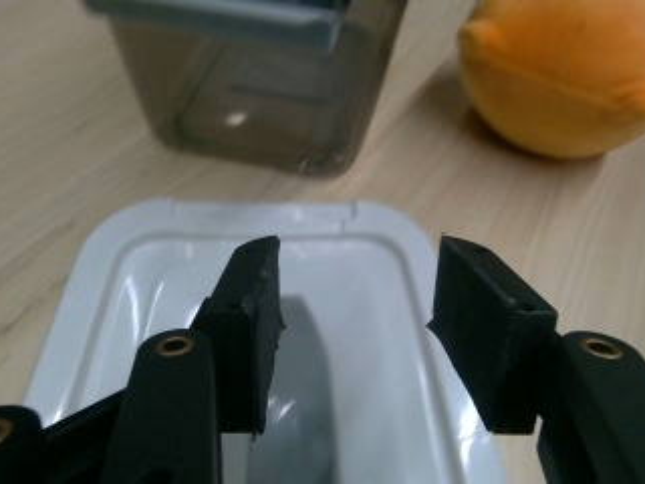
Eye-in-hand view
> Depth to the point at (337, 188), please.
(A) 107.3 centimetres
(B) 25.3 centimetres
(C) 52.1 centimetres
B
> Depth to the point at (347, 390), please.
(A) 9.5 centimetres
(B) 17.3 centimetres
B
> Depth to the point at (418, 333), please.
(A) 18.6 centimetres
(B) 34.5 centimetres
A
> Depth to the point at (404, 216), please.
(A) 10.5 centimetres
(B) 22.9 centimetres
B
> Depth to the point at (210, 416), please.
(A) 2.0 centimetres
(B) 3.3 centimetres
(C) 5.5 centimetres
C
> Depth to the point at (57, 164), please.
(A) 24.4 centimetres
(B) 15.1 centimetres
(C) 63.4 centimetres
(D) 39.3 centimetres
A
